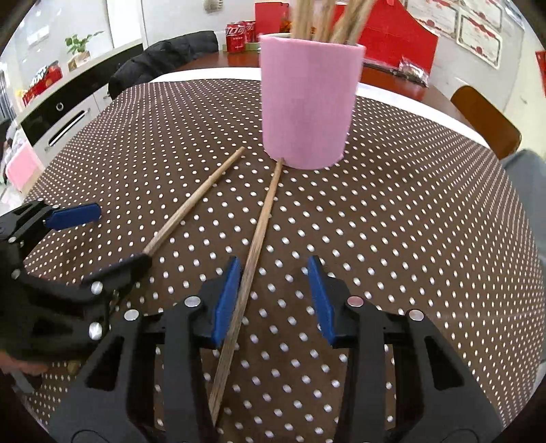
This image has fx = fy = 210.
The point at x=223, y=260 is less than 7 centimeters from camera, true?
No.
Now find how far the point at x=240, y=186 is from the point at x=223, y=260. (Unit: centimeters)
My estimate is 6.3 centimeters.
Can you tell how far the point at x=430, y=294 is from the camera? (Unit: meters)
It's about 0.107 meters away.
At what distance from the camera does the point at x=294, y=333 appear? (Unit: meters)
Somewhere near 0.101 meters.
